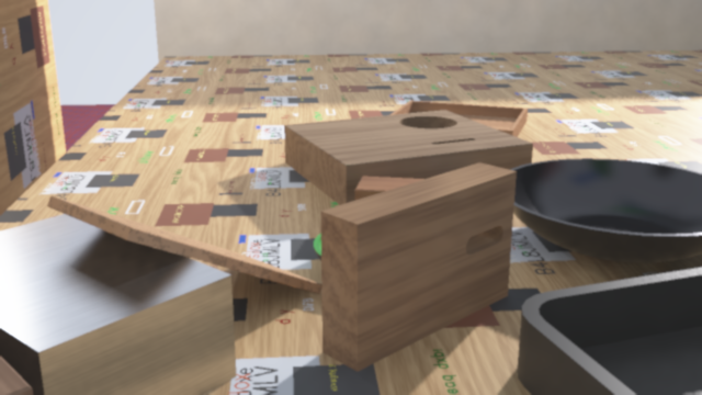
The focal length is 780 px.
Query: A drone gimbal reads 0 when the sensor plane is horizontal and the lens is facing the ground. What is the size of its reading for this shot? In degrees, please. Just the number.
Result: 72
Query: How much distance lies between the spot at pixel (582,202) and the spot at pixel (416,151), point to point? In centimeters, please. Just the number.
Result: 13.0
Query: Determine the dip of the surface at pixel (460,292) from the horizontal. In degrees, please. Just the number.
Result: 90
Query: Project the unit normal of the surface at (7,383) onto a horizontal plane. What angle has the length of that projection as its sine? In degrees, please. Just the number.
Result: 0
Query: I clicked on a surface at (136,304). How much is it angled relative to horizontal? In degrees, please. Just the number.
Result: 0
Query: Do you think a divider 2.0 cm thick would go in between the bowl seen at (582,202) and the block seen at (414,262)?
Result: yes
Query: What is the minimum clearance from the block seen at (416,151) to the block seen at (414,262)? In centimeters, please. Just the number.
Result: 14.9
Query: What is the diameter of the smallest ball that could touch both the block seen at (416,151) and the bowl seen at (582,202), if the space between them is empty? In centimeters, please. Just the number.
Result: 4.7
